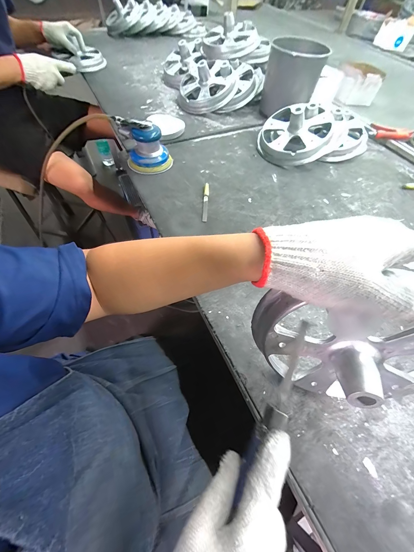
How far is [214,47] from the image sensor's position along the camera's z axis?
73.6 centimetres

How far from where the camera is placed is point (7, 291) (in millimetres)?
192

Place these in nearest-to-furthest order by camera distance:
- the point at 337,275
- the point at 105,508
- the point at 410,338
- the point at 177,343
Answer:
1. the point at 337,275
2. the point at 410,338
3. the point at 105,508
4. the point at 177,343

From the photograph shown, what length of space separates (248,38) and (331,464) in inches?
44.40

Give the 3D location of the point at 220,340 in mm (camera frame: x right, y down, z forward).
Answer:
(22, 106, 358)

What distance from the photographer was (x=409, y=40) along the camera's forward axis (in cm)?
115.2

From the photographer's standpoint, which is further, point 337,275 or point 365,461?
point 365,461

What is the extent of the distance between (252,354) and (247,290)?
116 mm

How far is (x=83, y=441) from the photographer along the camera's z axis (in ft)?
0.836

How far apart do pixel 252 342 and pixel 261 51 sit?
0.976 m

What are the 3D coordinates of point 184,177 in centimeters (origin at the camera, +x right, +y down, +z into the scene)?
(-5.8, -25.7, 57.3)

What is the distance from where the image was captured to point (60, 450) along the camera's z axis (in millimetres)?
205

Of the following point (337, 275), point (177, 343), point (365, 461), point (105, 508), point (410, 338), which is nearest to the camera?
point (337, 275)

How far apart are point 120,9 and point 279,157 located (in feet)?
3.844

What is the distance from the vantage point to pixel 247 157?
637mm

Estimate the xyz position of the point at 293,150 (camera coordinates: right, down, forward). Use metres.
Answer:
(0.234, -0.339, 0.590)

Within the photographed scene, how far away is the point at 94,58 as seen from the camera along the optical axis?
85.8 centimetres

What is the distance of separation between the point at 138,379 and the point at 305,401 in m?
0.290

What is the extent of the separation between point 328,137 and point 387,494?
2.348ft

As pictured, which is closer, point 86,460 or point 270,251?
point 270,251

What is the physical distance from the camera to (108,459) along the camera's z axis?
260mm

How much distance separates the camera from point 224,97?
70.9 centimetres

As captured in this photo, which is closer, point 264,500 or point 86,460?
point 264,500
